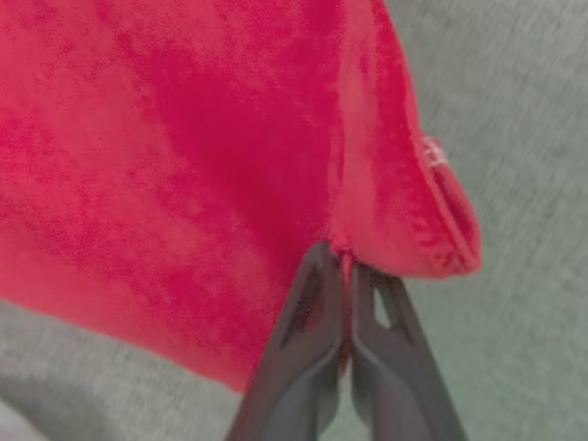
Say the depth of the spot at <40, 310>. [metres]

approx. 0.132 m

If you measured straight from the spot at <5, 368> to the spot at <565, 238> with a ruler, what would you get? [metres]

approx. 0.137 m

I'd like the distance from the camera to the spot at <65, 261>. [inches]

approx. 5.1 in

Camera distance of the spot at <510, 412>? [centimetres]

approx. 14.6 cm

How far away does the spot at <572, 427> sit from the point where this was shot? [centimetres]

approx. 14.7 cm

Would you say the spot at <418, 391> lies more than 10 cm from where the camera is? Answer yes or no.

no

